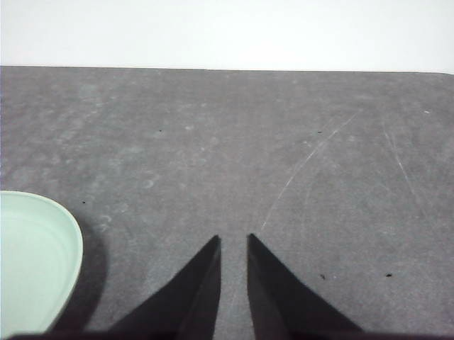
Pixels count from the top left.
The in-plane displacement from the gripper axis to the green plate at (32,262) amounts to 16 cm to the left and 9 cm down.
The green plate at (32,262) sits 21 cm from the gripper's fingertips.
